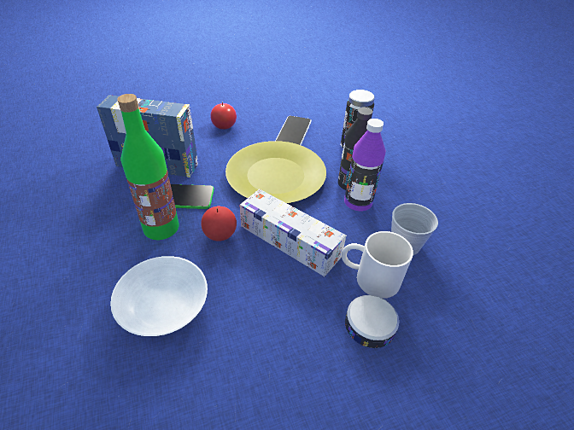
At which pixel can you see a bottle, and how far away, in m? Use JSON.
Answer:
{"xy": [147, 174], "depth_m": 0.698}

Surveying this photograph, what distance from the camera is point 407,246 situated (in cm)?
71.4

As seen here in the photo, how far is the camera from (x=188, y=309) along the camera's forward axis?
0.70m

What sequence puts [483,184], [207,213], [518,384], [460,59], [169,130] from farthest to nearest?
[460,59] → [483,184] → [169,130] → [207,213] → [518,384]

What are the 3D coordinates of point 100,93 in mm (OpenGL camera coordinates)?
(-597, 389, -1247)

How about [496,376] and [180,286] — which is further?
[180,286]

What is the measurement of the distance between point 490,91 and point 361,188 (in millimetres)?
758

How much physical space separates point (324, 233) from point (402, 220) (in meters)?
0.18

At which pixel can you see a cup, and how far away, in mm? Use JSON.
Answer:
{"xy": [413, 223], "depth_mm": 829}

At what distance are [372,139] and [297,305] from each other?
349mm

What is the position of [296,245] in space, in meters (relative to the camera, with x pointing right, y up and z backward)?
(0.018, -0.058, -0.764)

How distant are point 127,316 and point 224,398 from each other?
8.61 inches

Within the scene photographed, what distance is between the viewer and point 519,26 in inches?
68.55

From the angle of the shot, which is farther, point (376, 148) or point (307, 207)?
point (307, 207)

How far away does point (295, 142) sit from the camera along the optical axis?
1.07m

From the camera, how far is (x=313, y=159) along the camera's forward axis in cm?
100.4

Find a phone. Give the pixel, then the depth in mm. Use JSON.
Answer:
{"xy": [294, 130], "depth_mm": 1112}

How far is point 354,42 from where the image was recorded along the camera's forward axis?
1587 mm

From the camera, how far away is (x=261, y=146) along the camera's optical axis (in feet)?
3.40

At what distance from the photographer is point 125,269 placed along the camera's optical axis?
76.0 centimetres
